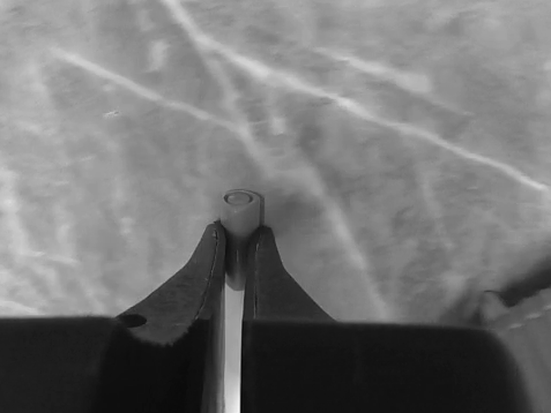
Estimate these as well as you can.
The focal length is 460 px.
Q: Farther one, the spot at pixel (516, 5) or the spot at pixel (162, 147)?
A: the spot at pixel (162, 147)
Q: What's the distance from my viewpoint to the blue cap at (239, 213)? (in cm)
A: 13.4 centimeters
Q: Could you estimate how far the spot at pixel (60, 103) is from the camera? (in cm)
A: 13.3 centimeters
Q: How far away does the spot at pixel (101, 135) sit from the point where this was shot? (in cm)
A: 13.8 centimeters
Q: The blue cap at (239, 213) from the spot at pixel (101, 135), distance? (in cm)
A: 5.0 centimeters
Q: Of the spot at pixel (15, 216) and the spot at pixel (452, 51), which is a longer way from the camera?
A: the spot at pixel (15, 216)
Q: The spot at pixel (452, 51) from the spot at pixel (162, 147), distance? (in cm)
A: 8.8 centimeters
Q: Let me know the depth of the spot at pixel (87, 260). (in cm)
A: 16.2 centimeters
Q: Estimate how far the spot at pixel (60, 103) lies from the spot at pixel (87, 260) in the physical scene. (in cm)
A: 5.9 centimeters
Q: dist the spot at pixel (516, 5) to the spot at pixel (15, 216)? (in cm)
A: 16.7 centimeters
